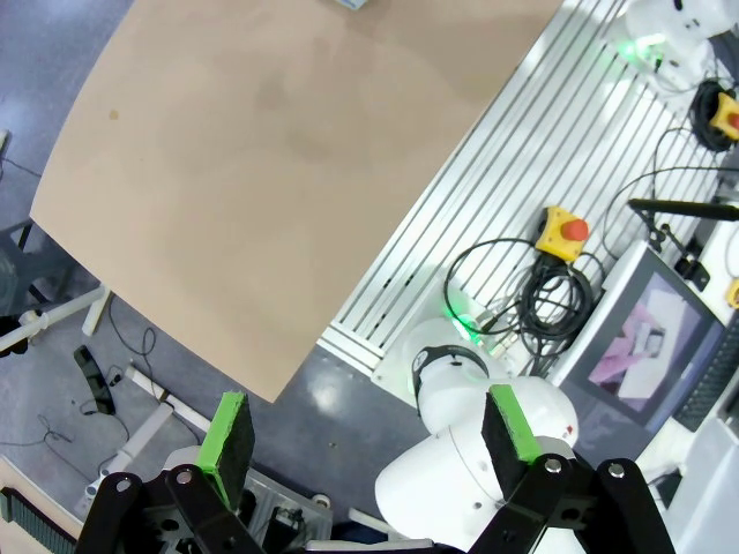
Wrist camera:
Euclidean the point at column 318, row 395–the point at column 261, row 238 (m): 1.16
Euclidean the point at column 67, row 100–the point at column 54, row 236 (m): 1.28
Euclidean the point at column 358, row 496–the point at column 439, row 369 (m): 1.46
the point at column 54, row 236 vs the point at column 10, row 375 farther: point at column 10, row 375
